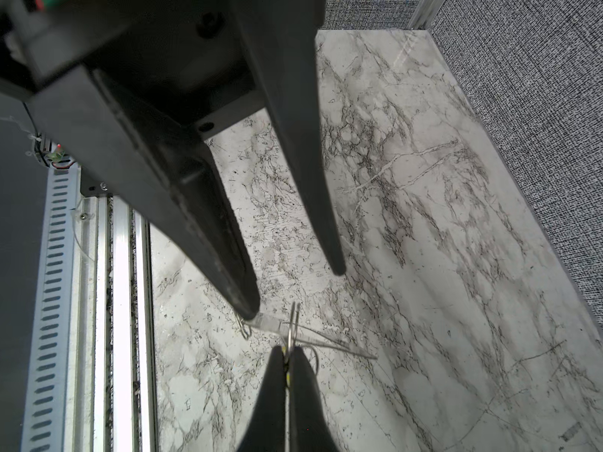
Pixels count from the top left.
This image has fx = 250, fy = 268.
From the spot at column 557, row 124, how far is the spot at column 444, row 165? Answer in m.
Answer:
Approximately 0.211 meters
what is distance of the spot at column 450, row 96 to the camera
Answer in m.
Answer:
Approximately 0.606 meters
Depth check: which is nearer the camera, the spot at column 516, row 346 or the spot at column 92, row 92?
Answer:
The spot at column 92, row 92
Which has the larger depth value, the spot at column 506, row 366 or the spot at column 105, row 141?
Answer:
The spot at column 506, row 366
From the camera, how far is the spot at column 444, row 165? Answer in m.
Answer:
Approximately 0.529 meters
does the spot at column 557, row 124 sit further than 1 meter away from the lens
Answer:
No
